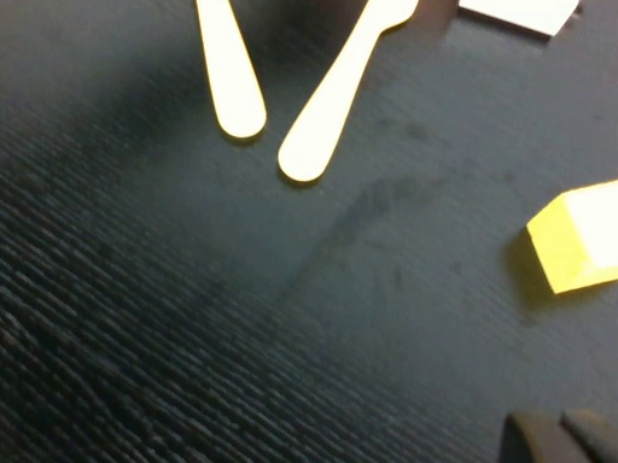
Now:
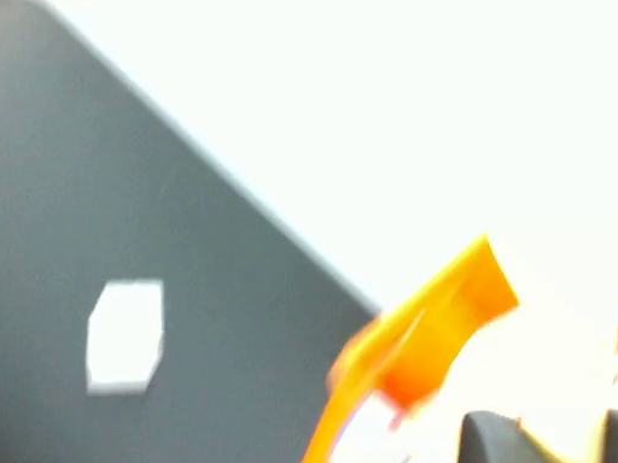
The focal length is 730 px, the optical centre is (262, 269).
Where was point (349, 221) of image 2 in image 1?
out of view
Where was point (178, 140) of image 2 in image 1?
out of view
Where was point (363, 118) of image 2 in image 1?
out of view
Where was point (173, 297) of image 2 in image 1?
out of view
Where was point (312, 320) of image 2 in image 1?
out of view
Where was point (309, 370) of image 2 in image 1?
out of view
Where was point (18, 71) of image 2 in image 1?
out of view
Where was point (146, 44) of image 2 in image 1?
out of view
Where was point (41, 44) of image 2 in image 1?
out of view
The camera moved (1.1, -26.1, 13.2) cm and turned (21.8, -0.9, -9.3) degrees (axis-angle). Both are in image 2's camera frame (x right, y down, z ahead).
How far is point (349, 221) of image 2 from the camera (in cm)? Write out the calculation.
In image 1: out of view, so can't triangulate
Estimated depth ≈ 50.5 cm
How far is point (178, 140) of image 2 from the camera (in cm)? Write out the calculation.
In image 1: out of view, so can't triangulate
Estimated depth ≈ 54.2 cm
